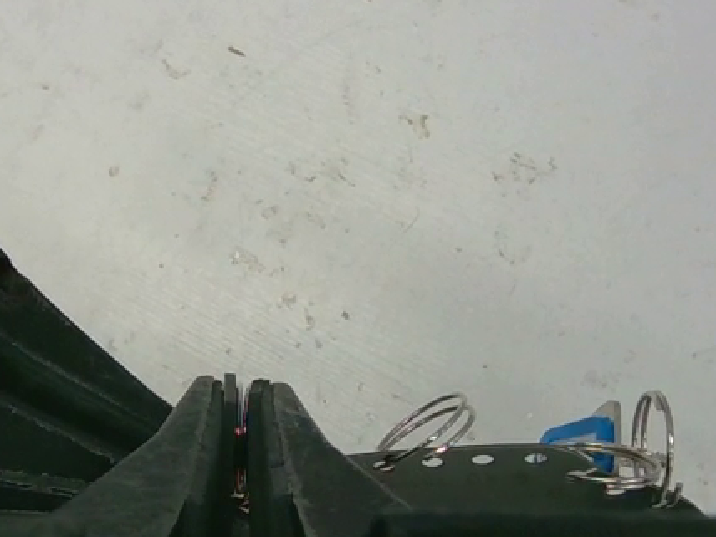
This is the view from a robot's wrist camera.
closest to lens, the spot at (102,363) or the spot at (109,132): The spot at (102,363).
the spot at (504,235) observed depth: 435 millimetres.
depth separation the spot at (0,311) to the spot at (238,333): 280 millimetres.
